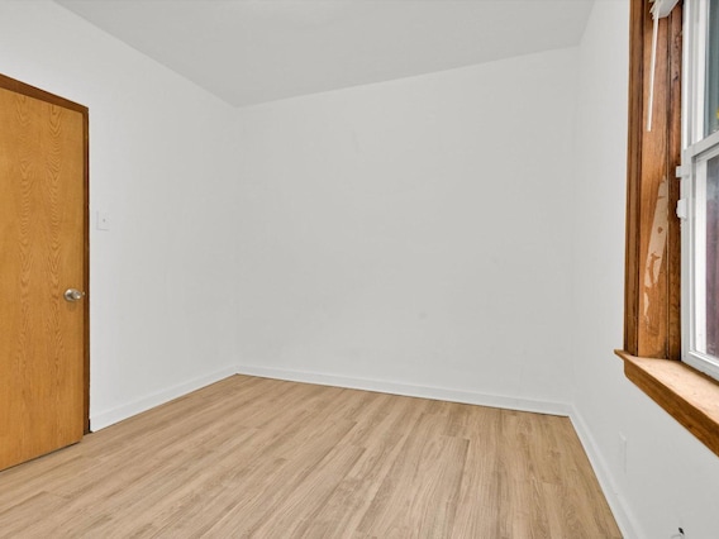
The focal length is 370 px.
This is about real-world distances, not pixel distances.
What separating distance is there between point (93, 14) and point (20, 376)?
2.24m

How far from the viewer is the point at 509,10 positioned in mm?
2270

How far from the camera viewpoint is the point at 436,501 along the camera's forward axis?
5.69 feet

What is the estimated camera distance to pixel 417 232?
3124 millimetres

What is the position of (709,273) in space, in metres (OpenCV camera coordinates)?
(1.14, 0.01, 1.16)

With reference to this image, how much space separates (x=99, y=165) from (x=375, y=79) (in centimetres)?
219

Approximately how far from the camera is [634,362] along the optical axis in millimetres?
1312

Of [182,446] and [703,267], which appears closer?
[703,267]

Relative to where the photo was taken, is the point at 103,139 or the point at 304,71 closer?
the point at 103,139

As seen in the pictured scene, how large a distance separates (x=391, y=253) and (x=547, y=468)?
1.89 meters

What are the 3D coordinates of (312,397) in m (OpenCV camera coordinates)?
(-0.39, 1.07, 3.11)

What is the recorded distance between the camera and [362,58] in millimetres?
2886

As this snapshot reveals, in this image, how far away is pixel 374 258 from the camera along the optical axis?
3284mm

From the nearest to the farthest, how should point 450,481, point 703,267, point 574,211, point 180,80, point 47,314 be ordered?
point 703,267 < point 450,481 < point 47,314 < point 574,211 < point 180,80

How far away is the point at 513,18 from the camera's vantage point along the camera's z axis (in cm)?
235

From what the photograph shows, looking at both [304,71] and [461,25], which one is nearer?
[461,25]

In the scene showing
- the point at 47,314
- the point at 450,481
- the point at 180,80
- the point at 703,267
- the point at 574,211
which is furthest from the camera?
the point at 180,80

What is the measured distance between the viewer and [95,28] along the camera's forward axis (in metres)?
2.56

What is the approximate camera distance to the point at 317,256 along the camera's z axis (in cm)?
351

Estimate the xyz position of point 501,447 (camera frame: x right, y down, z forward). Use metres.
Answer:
(0.87, 1.08, 2.23)

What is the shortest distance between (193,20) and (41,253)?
174 centimetres

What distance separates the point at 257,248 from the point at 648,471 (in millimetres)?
3351

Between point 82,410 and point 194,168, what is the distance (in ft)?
6.67
